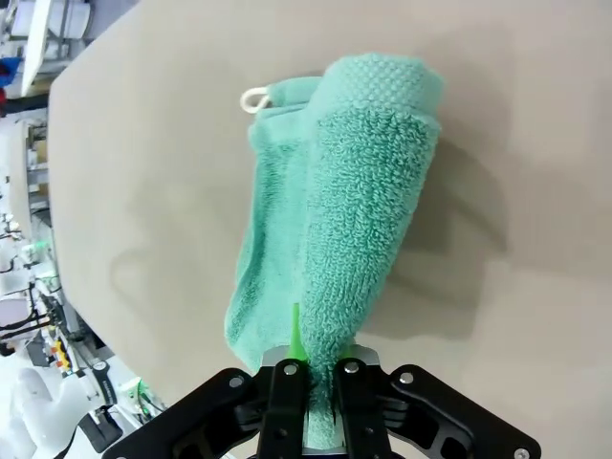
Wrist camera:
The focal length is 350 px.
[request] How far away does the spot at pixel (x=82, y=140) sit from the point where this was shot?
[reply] The camera is 52 cm from the spot at pixel (x=82, y=140).
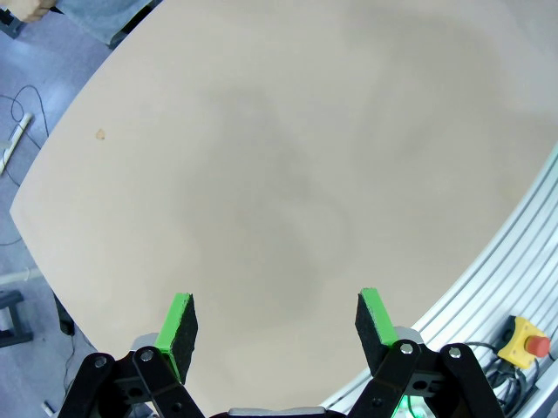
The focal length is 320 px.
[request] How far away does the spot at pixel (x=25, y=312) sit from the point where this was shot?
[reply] The camera is 145 cm from the spot at pixel (x=25, y=312).
